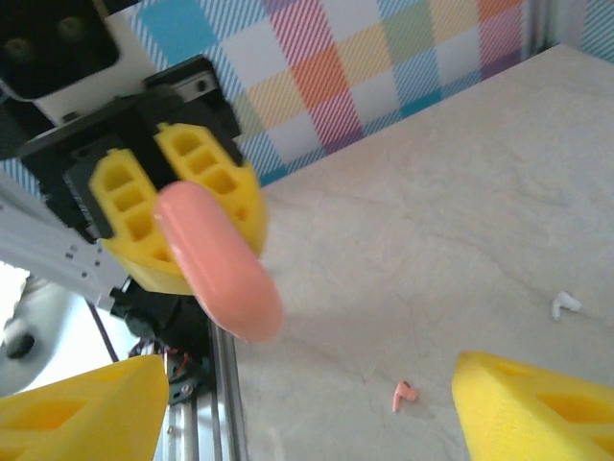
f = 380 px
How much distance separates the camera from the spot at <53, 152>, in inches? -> Maybe 6.2 inches.
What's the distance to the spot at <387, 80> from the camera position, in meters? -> Roughly 0.712 meters.
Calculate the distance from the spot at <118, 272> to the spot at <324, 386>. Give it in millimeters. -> Just about 273 millimeters.
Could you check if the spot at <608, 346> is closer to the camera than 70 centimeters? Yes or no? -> yes
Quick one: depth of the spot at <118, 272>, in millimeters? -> Around 437 millimeters.
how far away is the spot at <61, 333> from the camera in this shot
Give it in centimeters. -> 66.8 centimeters or so.
